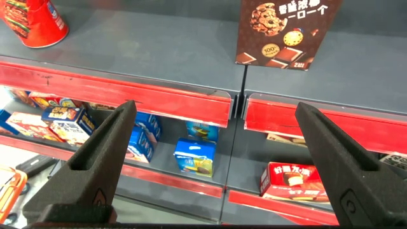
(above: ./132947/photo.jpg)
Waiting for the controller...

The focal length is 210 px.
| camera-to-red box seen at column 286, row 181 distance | 19 inches |
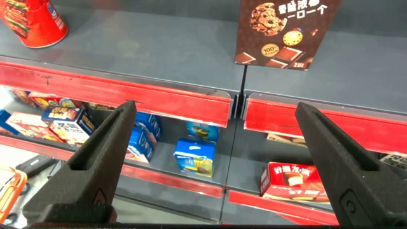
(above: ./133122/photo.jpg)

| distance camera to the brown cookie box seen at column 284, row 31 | 9 inches |
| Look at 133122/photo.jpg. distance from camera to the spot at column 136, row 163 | 25 inches |
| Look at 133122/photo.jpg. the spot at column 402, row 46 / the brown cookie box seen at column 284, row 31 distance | 7 inches |
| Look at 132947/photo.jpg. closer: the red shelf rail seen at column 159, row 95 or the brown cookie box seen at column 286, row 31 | the brown cookie box |
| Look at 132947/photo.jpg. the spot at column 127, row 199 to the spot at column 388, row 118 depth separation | 31 inches |
